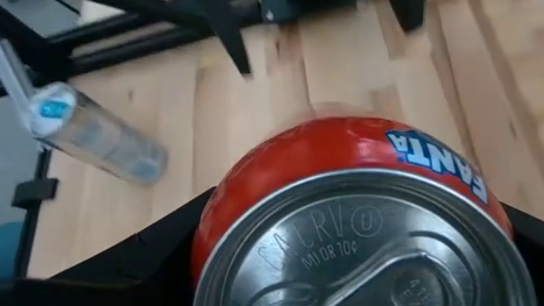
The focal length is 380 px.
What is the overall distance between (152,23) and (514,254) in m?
0.523

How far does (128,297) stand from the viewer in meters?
0.060

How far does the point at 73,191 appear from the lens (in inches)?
17.95

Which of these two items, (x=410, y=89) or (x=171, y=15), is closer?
(x=410, y=89)

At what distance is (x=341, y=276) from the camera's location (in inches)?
2.46

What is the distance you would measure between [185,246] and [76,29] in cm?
55.9

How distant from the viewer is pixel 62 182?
468mm

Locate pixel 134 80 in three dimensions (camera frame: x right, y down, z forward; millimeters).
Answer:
(-173, -92, 493)

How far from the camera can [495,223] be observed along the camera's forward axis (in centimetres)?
6.0

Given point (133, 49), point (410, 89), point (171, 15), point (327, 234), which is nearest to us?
point (327, 234)

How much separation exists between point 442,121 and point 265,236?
1.040 ft

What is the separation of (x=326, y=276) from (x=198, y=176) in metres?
0.353

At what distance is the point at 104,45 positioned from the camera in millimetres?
523

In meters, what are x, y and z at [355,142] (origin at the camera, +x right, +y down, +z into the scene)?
(0.016, -0.002, 0.069)

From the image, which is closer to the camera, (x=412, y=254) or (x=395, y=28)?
(x=412, y=254)

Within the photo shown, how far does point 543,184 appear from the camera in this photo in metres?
0.288

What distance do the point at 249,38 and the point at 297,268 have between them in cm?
42.1

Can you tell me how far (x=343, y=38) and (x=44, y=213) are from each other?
39.2 centimetres

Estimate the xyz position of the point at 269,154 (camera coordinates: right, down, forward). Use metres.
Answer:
(0.000, 0.000, 0.075)

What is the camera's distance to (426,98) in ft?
1.145

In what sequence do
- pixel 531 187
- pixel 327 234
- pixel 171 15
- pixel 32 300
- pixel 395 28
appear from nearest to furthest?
1. pixel 32 300
2. pixel 327 234
3. pixel 531 187
4. pixel 395 28
5. pixel 171 15

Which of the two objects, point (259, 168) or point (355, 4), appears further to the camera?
point (355, 4)

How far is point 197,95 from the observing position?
0.448m
